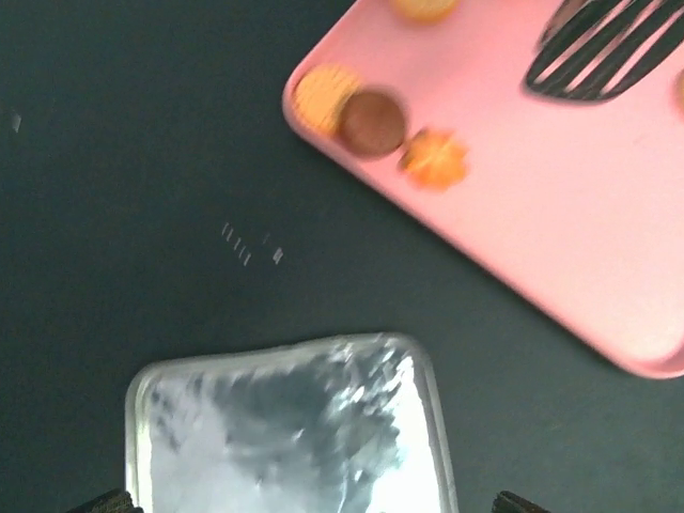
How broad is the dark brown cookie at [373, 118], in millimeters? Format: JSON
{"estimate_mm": 43}
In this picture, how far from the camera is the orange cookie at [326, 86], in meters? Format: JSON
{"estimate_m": 0.314}
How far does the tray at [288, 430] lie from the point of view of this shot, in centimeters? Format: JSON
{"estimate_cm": 28.0}
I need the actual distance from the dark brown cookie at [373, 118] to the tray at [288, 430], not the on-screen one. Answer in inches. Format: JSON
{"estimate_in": 7.9}
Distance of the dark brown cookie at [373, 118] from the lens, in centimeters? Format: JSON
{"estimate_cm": 29.3}
